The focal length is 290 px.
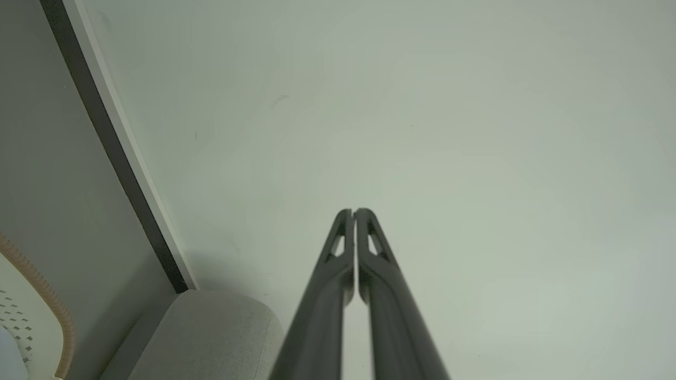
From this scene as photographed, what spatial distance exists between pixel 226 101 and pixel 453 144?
0.415m

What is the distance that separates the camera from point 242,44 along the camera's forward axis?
447 mm

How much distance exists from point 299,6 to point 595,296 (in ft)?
3.170

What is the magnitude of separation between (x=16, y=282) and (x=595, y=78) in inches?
32.63

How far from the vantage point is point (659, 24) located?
1.254 feet

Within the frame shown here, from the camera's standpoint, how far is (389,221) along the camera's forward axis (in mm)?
644

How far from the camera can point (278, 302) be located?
2.827 ft

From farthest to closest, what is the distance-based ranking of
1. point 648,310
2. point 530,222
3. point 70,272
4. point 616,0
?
1. point 648,310
2. point 530,222
3. point 70,272
4. point 616,0

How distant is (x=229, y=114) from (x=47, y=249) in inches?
14.01

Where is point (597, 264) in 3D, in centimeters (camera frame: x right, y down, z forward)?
(61.2, 17.7, 67.3)

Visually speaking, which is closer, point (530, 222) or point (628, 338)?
point (530, 222)

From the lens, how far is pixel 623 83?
0.437 metres

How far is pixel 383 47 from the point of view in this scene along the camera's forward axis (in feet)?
1.444

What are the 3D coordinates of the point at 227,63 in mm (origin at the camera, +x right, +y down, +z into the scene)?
(-182, -206, 466)

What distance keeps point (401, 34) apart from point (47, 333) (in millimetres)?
611

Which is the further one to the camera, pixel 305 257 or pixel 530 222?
pixel 305 257

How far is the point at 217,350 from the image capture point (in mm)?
553

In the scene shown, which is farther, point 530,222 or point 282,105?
point 530,222

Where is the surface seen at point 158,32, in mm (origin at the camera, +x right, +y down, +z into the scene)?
(-283, -247, 442)

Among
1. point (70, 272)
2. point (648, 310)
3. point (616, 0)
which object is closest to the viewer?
point (616, 0)

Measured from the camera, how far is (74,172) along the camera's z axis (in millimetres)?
496

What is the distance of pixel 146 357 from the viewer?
530mm

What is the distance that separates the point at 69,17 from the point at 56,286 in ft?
1.408
